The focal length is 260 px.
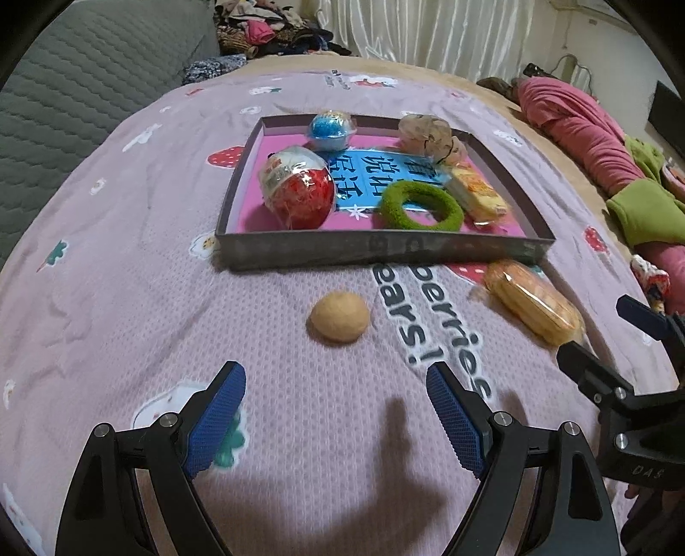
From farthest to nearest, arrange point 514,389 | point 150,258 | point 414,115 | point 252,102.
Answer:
point 252,102 > point 414,115 > point 150,258 > point 514,389

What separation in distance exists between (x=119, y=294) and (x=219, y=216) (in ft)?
0.347

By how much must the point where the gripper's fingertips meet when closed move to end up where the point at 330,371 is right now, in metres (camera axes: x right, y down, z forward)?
(-0.004, 0.010, 0.016)

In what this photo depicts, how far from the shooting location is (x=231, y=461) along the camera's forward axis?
10.9 centimetres

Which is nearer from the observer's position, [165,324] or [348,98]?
[165,324]

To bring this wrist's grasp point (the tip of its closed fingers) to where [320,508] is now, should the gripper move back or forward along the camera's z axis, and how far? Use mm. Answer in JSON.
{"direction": "back", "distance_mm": 32}

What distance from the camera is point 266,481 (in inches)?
4.14

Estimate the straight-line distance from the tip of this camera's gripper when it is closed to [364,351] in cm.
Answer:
3.0

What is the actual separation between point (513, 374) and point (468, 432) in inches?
4.01

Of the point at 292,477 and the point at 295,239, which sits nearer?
the point at 292,477

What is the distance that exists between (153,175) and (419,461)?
0.387 meters

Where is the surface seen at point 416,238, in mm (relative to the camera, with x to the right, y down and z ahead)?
(56, -39, 182)

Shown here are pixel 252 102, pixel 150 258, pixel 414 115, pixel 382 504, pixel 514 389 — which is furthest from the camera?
pixel 252 102

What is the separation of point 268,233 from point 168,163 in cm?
24.1

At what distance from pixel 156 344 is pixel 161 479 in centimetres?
12.1

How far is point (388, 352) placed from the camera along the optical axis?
0.155m

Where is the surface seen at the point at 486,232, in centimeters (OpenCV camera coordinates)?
(14.3, -5.9, 22.2)

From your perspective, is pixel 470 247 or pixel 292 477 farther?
pixel 470 247

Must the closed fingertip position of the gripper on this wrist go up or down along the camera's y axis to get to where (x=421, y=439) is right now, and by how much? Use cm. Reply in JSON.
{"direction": "down", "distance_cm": 4.4}

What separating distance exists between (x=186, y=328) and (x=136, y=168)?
11.44 inches

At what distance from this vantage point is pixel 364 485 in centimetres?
10.7

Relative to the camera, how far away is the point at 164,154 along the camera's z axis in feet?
0.908

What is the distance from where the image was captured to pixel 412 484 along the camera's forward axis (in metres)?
0.107

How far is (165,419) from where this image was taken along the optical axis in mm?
68

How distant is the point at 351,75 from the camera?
0.562 metres

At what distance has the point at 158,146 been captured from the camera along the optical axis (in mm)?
291

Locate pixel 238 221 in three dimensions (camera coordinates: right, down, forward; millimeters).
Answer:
(-84, -61, 206)
